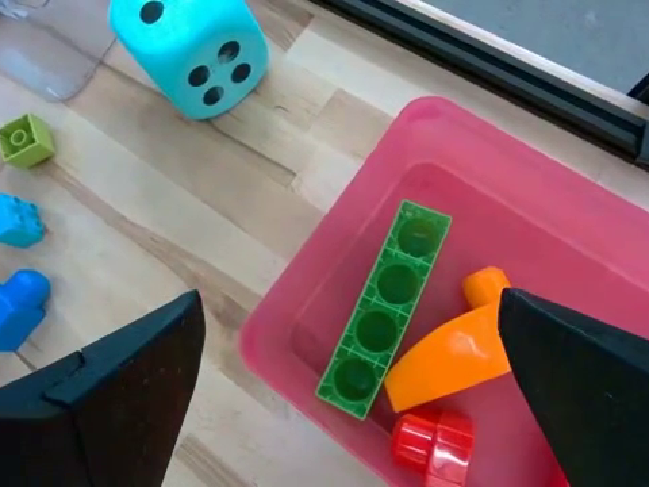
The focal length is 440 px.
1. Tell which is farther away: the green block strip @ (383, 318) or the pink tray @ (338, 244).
pink tray
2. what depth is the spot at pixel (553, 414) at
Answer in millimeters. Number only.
87
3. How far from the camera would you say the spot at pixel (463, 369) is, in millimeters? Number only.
244
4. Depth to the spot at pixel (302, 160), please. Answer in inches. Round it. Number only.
13
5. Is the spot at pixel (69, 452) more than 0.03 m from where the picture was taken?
yes
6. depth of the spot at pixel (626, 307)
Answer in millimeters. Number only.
273
